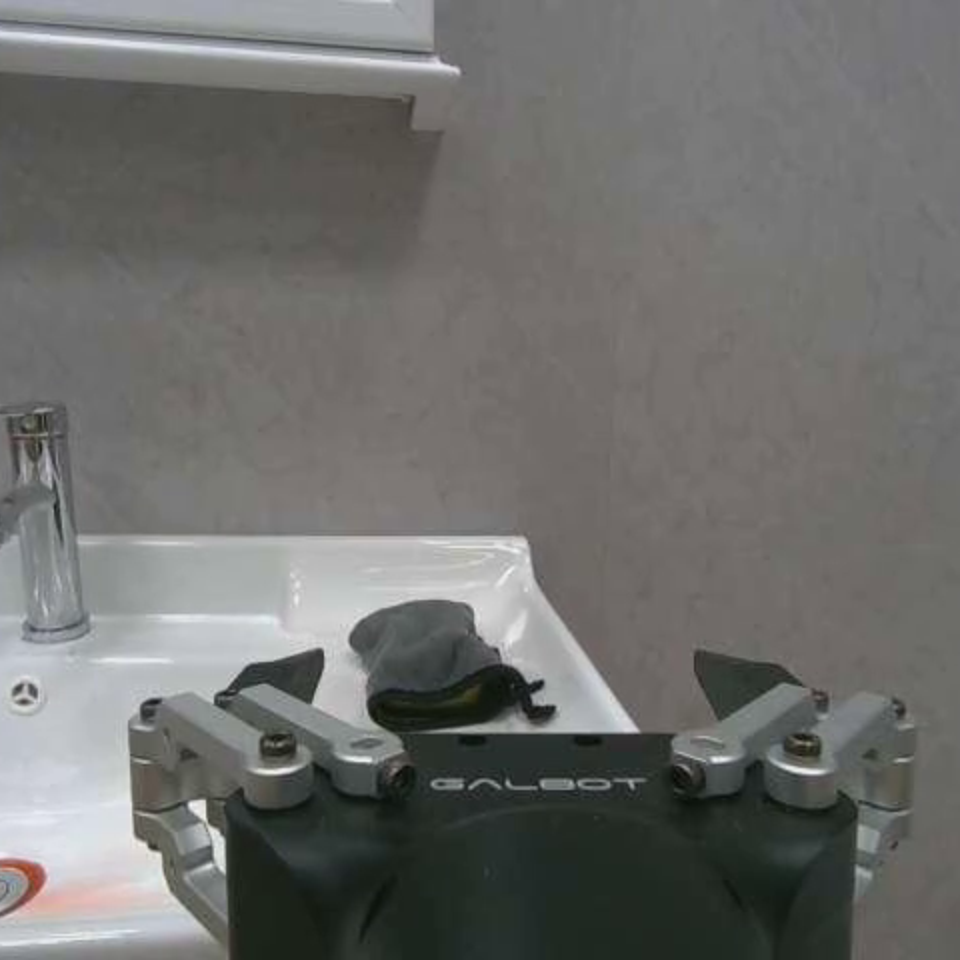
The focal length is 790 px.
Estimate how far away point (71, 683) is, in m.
0.595
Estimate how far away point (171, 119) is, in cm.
65.8
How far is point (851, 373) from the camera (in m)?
0.769
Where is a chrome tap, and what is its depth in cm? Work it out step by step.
Location: (35, 511)
Opposite edges: (5, 406), (30, 641)
Apparent size = sqrt((30 - 5)**2 + (641 - 406)**2) = 236 px
Physical size ~ 19.3 cm
Depth = focal length * physical size / apparent size = 790 * 19.3 / 236 = 64.6 cm
